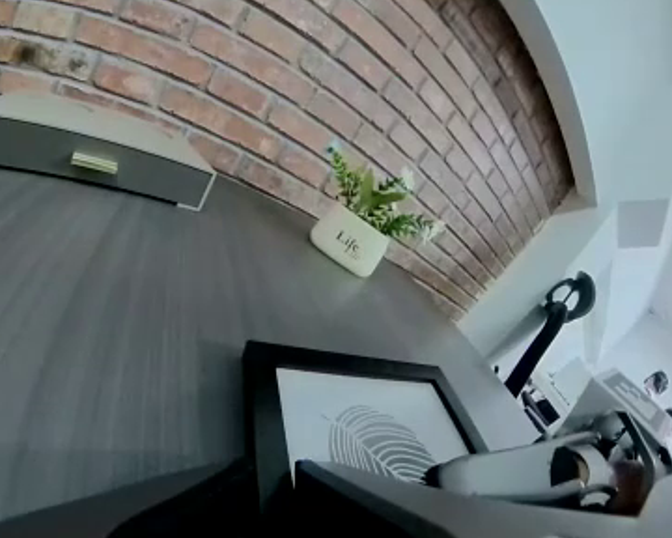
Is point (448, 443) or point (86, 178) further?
point (86, 178)

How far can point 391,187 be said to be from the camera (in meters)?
0.454

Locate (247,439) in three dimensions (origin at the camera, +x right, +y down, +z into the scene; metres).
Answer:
(-0.038, 0.076, 0.106)

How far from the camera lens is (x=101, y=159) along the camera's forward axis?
193 mm

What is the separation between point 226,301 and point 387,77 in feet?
1.888

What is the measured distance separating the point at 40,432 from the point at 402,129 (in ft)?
2.357

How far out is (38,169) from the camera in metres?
0.157

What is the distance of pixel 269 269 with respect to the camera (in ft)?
0.900

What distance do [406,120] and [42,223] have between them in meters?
0.662

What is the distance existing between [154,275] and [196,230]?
10.1 cm

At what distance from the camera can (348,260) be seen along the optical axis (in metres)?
0.449

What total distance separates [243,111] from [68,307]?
0.479 meters

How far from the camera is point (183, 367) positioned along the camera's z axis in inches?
4.62

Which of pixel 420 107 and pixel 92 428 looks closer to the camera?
pixel 92 428

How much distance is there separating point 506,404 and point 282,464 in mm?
502

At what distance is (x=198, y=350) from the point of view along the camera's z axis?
5.22 inches

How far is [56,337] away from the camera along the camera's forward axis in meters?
0.082

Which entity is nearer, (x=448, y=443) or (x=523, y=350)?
(x=448, y=443)

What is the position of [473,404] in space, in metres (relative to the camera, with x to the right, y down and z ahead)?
(0.184, 0.165, 0.333)

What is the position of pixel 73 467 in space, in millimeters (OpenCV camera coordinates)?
(-82, 62, 51)

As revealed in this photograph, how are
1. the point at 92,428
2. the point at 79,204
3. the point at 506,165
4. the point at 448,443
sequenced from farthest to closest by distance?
1. the point at 506,165
2. the point at 79,204
3. the point at 448,443
4. the point at 92,428

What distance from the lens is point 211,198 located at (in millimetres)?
356

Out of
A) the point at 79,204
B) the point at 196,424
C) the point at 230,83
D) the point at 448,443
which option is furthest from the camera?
the point at 230,83
